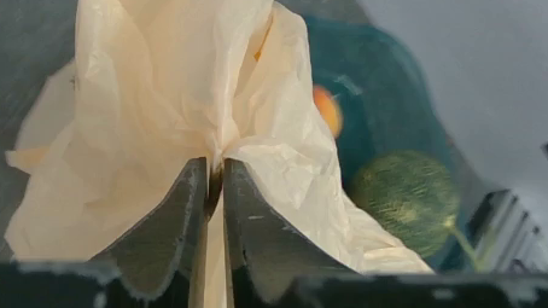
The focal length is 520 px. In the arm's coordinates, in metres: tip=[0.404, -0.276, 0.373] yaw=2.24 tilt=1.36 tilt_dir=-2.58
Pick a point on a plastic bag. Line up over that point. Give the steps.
Plastic bag: at (193, 87)
Going straight down, the gripper lands at: (215, 166)
Gap right in the image ≈ -0.016 m
Gap up in the image ≈ 0.012 m
Image right, in the arm's axes = (cos(yaw), sin(yaw)) = (cos(2.24), sin(2.24)) = (-0.620, 0.784)
Image up, in the arm's axes = (-sin(yaw), cos(yaw)) = (-0.784, -0.620)
Move = gap right × image right + gap up × image up = -0.016 × (-0.620, 0.784) + 0.012 × (-0.784, -0.620) = (0.001, -0.020) m
New position = tip + move = (0.404, -0.276) + (0.001, -0.020) = (0.405, -0.296) m
Length of the move = √(0.001² + (-0.020)²) = 0.02002 m
Lined up before the move (within 0.02 m)? 0.02002 ≥ 0.02, so no
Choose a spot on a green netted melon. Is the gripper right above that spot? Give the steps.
Green netted melon: at (403, 191)
Going straight down, the gripper lands at: (215, 166)
Gap right in the image ≈ 0.345 m
Gap up in the image ≈ 0.104 m, after correcting for the viewing angle (in raw pixels, the point is below the landing spot)
Image right, in the arm's axes = (cos(yaw), sin(yaw)) = (cos(2.24), sin(2.24)) = (-0.620, 0.784)
Image up, in the arm's axes = (-sin(yaw), cos(yaw)) = (-0.784, -0.620)
Move = gap right × image right + gap up × image up = 0.345 × (-0.620, 0.784) + 0.104 × (-0.784, -0.620) = (-0.295, 0.206) m
New position = tip + move = (0.404, -0.276) + (-0.295, 0.206) = (0.109, -0.070) m
Length of the move = √((-0.295)² + 0.206²) = 0.360 m
Lined up (within 0.02 m)? 0.360 ≥ 0.02, so no
